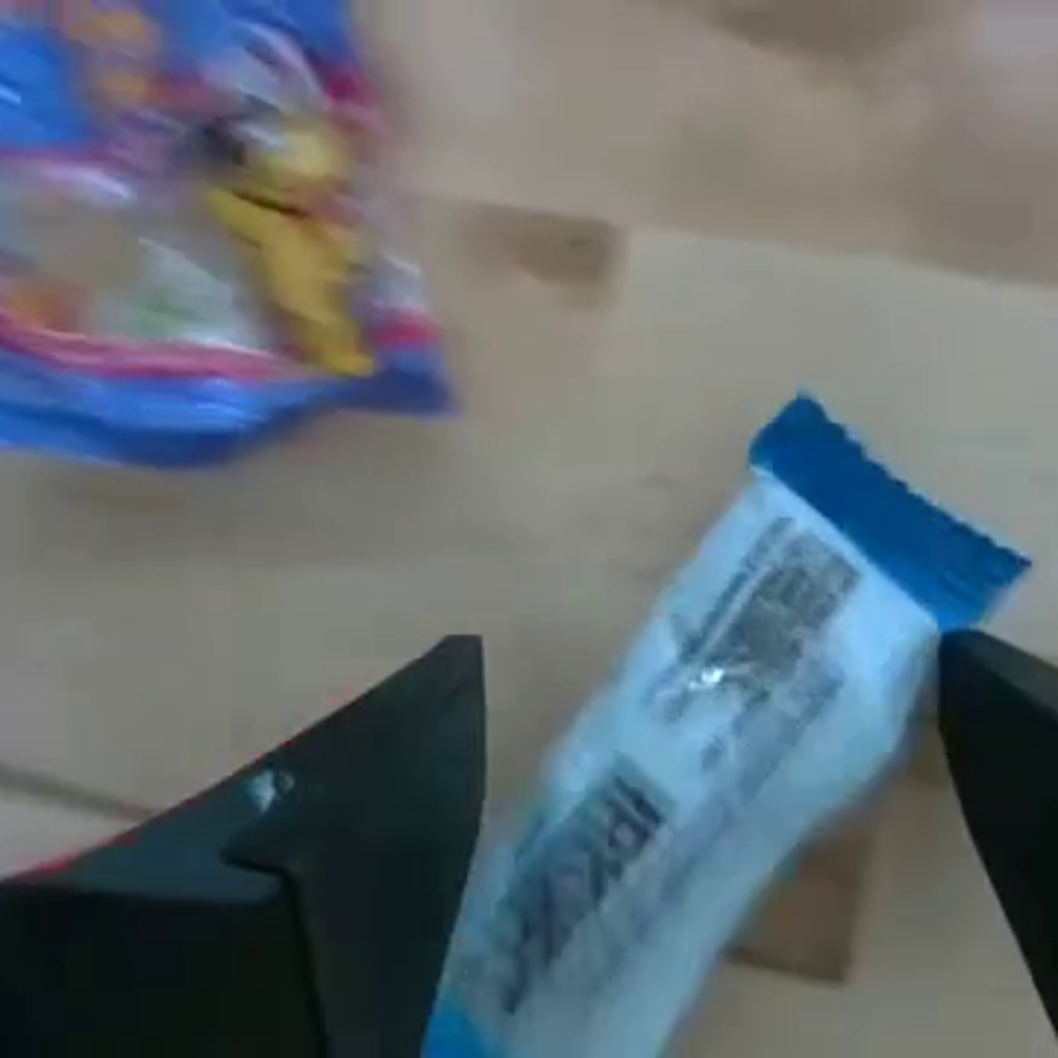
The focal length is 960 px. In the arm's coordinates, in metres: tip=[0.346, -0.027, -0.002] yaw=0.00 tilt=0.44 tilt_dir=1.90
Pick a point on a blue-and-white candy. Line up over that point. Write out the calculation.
Blue-and-white candy: pixel (730, 706)
Where the gripper would land: (744, 682)
Offset right in the image ≈ -0.001 m
Offset up in the image ≈ -0.003 m
Image right, in the arm's axes = (cos(yaw), sin(yaw)) = (cos(0.00), sin(0.00)) = (1.000, 0.000)
Image up, in the arm's axes = (-sin(yaw), cos(yaw)) = (0.000, 1.000)
Move = offset right × image right + offset up × image up = -0.001 × (1.000, 0.000) + (-0.003) × (0.000, 1.000) = (-0.001, -0.003) m
New position = tip + move = (0.346, -0.027) + (-0.001, -0.003) = (0.345, -0.030) m
Length of the move = √((-0.001)² + (-0.003)²) = 0.003 m
Already lined up (within 0.02 m)? 0.003 < 0.02, so yes
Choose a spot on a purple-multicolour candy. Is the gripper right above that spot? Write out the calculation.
Purple-multicolour candy: pixel (98, 204)
Where the gripper would land: (744, 682)
Offset right in the image ≈ -0.082 m
Offset up in the image ≈ 0.059 m
Image right, in the arm's axes = (cos(yaw), sin(yaw)) = (cos(0.00), sin(0.00)) = (1.000, 0.000)
Image up, in the arm's axes = (-sin(yaw), cos(yaw)) = (0.000, 1.000)
Move = offset right × image right + offset up × image up = -0.082 × (1.000, 0.000) + 0.059 × (0.000, 1.000) = (-0.082, 0.059) m
New position = tip + move = (0.346, -0.027) + (-0.082, 0.059) = (0.264, 0.032) m
Length of the move = √((-0.082)² + 0.059²) = 0.101 m
Lined up (within 0.02 m)? 0.101 ≥ 0.02, so no
